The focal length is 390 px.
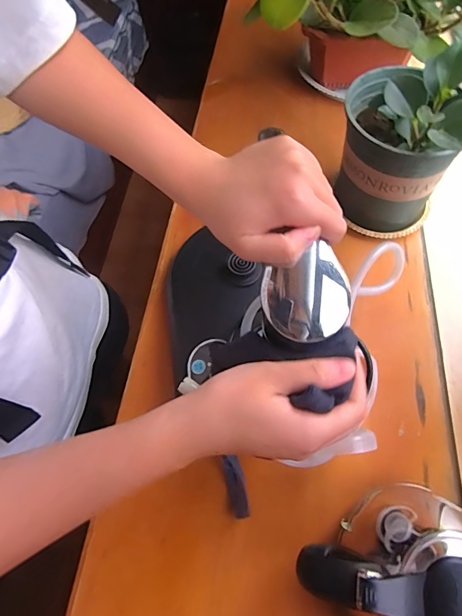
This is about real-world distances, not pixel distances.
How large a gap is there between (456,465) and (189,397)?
0.328m

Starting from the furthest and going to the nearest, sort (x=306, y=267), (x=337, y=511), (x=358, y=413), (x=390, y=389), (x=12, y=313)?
(x=390, y=389) → (x=337, y=511) → (x=12, y=313) → (x=306, y=267) → (x=358, y=413)

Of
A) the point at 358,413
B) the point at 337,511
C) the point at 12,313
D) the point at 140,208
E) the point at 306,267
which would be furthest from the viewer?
the point at 140,208

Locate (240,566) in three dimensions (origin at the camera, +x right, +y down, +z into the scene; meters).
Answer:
(0.015, 0.237, 0.401)

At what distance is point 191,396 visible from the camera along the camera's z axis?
0.276 m

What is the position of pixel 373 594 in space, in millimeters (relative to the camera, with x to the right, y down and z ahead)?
(98, 185, 273)

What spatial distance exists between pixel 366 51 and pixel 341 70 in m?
0.059

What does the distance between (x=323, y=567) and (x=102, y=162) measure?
4.295 feet

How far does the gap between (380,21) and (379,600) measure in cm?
57.7

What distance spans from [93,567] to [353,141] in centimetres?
51.0

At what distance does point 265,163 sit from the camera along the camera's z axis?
264mm

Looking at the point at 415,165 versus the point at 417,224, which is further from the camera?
the point at 417,224

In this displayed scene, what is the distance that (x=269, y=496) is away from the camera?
16.88 inches

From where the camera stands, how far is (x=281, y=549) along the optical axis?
40.2cm

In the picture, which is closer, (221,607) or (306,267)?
(306,267)

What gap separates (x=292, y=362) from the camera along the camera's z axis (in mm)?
270

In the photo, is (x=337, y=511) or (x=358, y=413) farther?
(x=337, y=511)

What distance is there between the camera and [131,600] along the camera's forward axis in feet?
1.334

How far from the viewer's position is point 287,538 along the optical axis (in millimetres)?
406

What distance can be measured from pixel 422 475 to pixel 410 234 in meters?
0.303

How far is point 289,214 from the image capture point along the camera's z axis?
24.9 cm

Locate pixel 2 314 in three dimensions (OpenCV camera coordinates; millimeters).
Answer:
(-188, 0, 360)

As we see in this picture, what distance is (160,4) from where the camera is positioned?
158.8 centimetres
